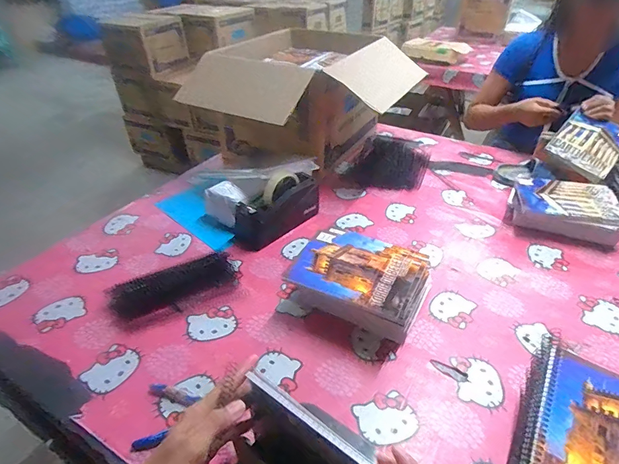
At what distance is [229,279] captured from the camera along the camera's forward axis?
2.500 feet

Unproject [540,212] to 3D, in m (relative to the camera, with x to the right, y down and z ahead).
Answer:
(0.502, -0.042, 0.848)

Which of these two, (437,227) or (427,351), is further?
(437,227)

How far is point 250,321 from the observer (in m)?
0.680

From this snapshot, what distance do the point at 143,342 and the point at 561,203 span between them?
88.3cm

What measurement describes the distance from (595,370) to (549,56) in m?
1.112

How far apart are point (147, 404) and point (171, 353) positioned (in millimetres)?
86

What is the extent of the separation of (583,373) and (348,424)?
0.289 meters

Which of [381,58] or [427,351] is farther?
[381,58]

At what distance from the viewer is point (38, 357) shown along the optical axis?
2.036 ft

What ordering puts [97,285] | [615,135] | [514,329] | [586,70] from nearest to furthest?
1. [514,329]
2. [97,285]
3. [615,135]
4. [586,70]

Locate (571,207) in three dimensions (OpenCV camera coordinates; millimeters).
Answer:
(565, -53, 840)

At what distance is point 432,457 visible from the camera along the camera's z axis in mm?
497

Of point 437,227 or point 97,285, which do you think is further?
point 437,227

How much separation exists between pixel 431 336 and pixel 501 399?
13.3 centimetres

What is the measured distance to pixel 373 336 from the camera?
2.105 ft

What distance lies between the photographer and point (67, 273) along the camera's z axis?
2.615 feet

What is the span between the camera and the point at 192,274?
75.2 centimetres

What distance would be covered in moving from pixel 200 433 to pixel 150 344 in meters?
0.318

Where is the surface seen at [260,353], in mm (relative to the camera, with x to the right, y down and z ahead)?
(-78, 195, 626)

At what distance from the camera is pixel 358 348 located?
24.66 inches

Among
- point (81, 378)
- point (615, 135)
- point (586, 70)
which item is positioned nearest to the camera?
point (81, 378)

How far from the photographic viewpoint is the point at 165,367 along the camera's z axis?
23.87 inches
